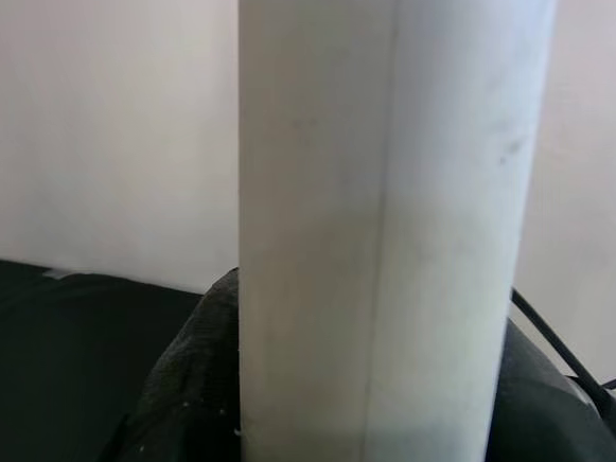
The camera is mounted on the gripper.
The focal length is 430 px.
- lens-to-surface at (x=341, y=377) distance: 6 cm.
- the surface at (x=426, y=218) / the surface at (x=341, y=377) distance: 3 cm.
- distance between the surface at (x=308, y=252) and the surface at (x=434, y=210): 2 cm.
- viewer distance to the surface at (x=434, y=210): 6 cm.
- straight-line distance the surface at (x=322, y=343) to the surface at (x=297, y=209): 2 cm.
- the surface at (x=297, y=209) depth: 6 cm.
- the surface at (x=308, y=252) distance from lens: 7 cm.
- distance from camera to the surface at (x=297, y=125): 6 cm.
